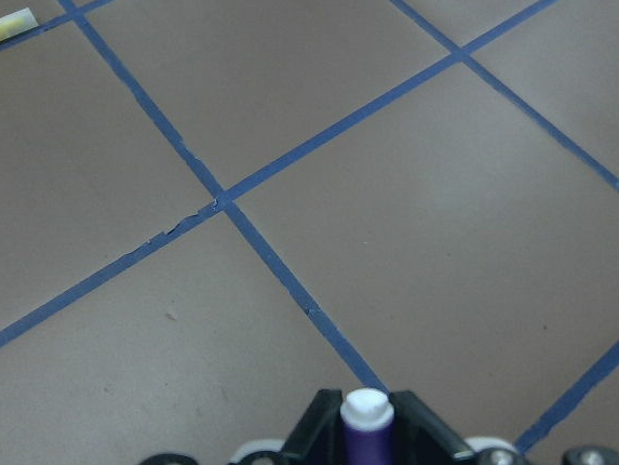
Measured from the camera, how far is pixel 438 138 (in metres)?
0.386

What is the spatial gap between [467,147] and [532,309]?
0.133 meters

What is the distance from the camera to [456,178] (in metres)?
0.369

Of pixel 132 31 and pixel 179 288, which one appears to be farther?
pixel 132 31

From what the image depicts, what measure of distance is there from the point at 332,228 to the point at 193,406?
0.145 metres

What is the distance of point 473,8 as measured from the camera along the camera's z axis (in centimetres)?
45.4

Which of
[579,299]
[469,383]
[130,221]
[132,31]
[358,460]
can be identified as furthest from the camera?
[132,31]

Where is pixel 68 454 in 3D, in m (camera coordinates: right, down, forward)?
(-0.136, 0.125, 0.285)

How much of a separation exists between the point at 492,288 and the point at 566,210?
0.289 ft

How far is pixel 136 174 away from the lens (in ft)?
1.218

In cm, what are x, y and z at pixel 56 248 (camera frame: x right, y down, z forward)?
(-17.1, 1.1, 34.4)

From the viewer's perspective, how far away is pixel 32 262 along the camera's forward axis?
13.37 inches

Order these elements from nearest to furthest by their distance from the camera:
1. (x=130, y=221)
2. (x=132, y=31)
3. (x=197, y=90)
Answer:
(x=130, y=221)
(x=197, y=90)
(x=132, y=31)

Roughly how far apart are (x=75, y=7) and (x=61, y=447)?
0.368m

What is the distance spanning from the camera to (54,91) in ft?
1.337

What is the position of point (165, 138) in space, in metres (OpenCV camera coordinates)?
(-0.109, -0.071, 0.386)

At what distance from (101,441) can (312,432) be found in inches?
8.54

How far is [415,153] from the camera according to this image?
1.248 ft

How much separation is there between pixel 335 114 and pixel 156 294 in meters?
0.193

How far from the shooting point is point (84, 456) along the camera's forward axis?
0.285m

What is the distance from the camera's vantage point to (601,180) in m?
0.369

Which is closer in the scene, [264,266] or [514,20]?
[264,266]

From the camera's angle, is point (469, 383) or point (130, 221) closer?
point (469, 383)
